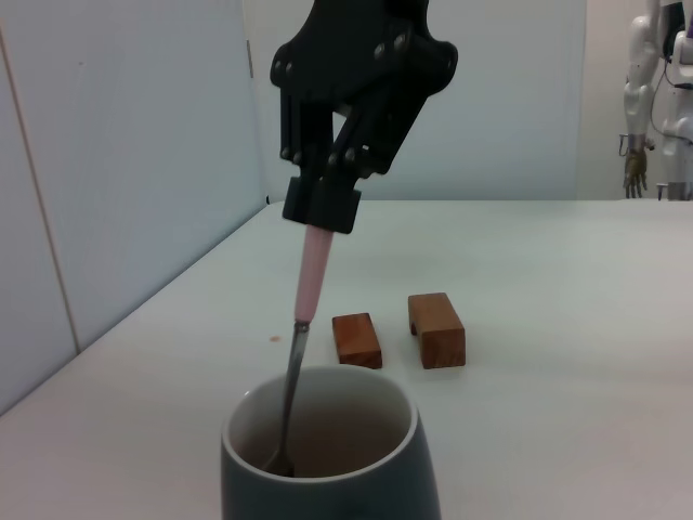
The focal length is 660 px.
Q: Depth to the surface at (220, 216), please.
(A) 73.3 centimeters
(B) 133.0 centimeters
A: (A)
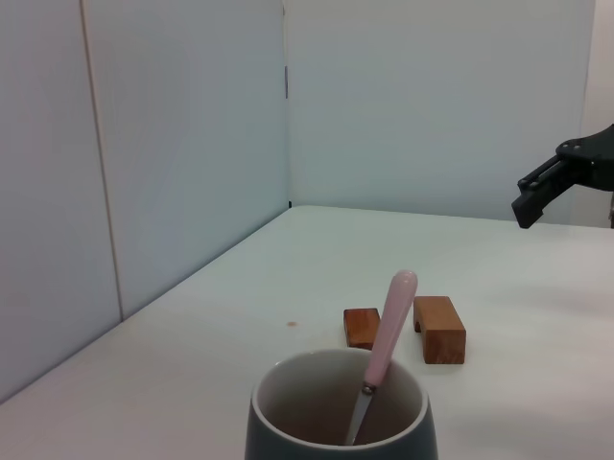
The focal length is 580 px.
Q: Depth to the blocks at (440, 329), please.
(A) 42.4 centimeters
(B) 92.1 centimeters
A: (A)
